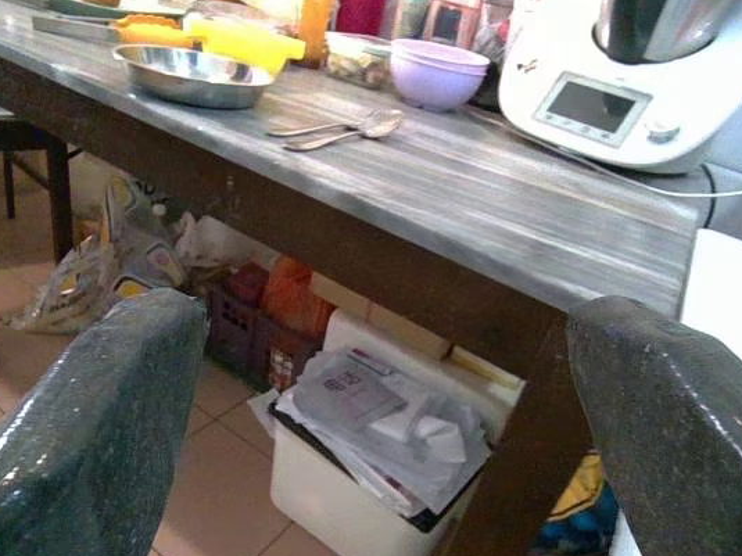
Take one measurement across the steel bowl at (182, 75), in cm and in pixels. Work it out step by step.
Real size ~ 12.5 cm
Endpoints: (128, 67), (263, 89)
Size in the image = sqrt((263 - 128)**2 + (89 - 67)**2) = 137 px
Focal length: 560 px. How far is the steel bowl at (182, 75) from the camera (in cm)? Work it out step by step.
Depth = focal length * real size / size in the image = 560 * 12.5 / 137 = 51.1 cm
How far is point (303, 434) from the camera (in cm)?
86.6
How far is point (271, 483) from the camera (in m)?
1.051
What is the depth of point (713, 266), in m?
0.477
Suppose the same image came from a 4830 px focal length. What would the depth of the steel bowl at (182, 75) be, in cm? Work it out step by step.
Depth = focal length * real size / size in the image = 4830 * 12.5 / 137 = 440.7 cm
